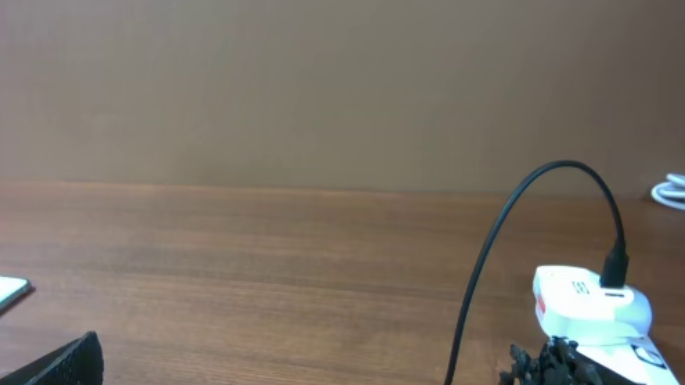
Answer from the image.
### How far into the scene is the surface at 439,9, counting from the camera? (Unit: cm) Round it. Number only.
52

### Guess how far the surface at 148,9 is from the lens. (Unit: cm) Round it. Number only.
56

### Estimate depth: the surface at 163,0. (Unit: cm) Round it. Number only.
56

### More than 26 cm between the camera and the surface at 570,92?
Yes

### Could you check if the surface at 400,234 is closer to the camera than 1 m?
Yes

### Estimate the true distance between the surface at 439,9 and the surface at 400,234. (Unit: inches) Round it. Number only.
10

